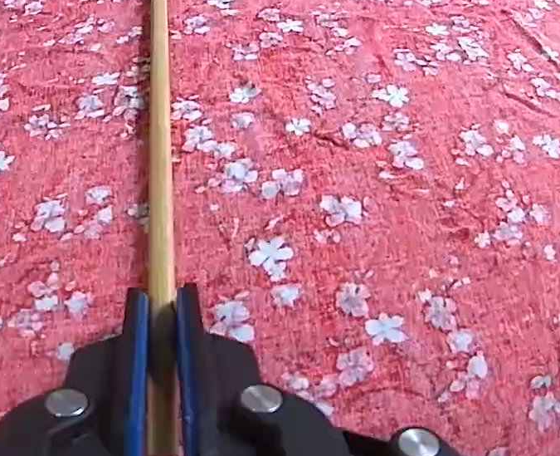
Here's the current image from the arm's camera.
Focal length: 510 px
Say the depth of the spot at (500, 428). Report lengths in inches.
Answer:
4.5 in
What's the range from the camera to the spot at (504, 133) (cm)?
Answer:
16.7 cm
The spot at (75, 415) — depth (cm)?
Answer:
6.8 cm
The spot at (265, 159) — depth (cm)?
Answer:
15.6 cm
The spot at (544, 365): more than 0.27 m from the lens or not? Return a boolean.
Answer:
false
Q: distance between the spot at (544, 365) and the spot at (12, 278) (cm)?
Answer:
15.0 cm
